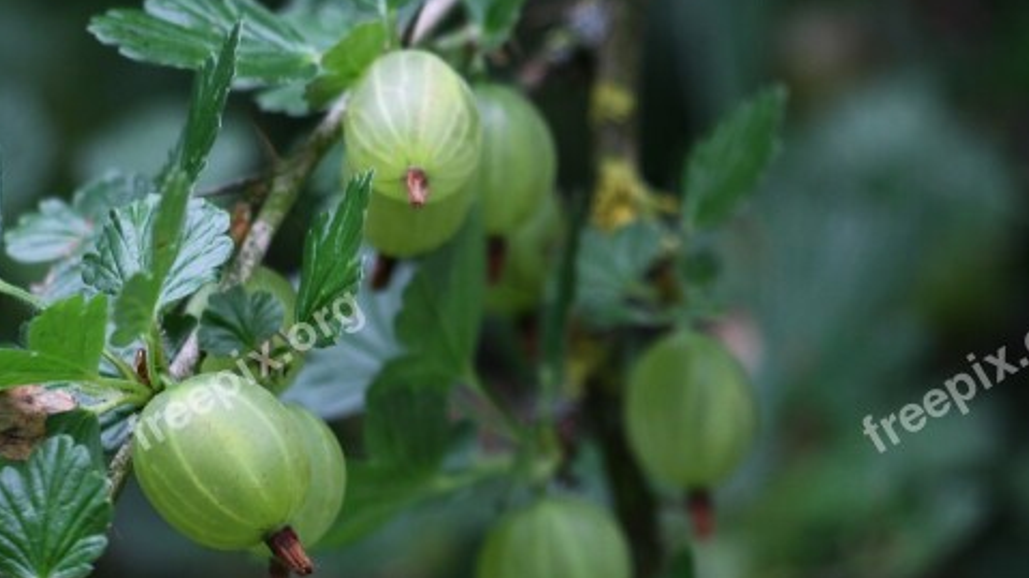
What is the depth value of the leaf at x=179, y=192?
253 mm
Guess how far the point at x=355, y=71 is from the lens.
287 mm
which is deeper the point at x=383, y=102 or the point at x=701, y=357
The point at x=701, y=357
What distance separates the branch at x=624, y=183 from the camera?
353 mm
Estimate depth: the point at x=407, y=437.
316 mm
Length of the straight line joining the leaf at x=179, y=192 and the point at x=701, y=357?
98 mm
